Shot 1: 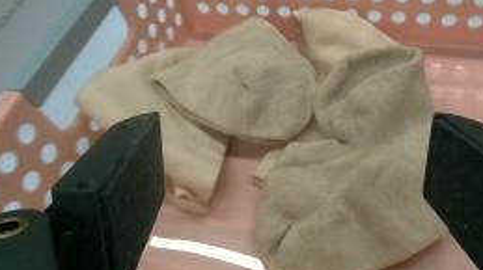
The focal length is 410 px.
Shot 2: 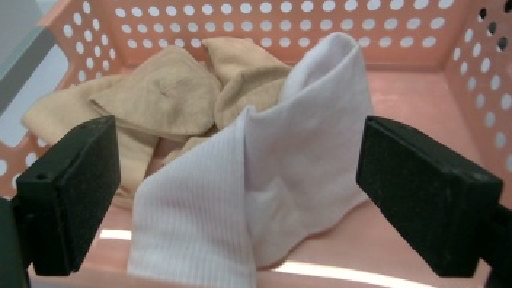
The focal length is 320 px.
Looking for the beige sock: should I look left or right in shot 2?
left
